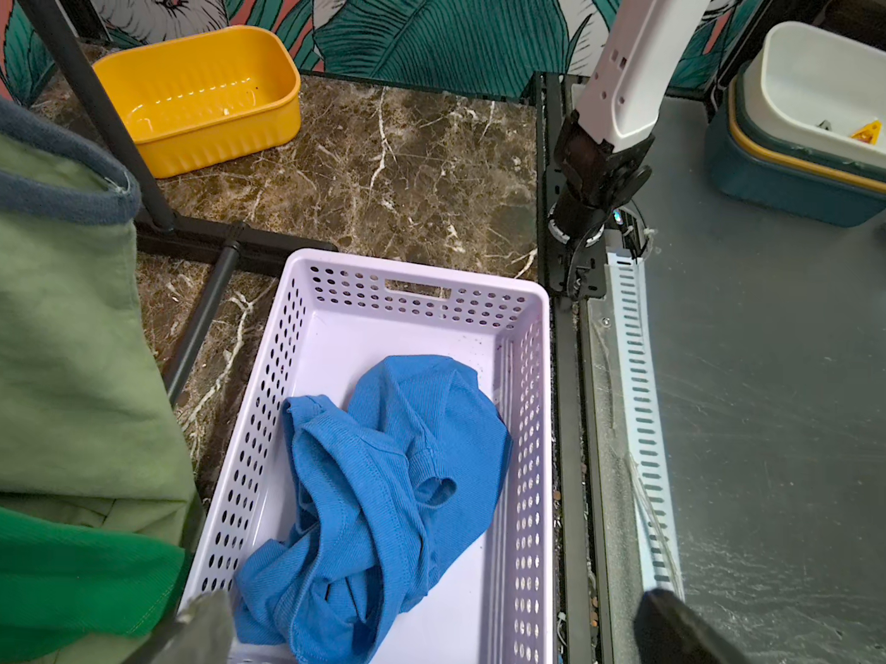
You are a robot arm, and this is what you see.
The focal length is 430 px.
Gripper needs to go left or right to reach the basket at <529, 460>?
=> right
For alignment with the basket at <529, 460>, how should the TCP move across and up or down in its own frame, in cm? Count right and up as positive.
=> 9.0, -15.3
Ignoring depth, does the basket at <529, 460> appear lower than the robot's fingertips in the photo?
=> no
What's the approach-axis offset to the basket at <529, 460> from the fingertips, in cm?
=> 24.2
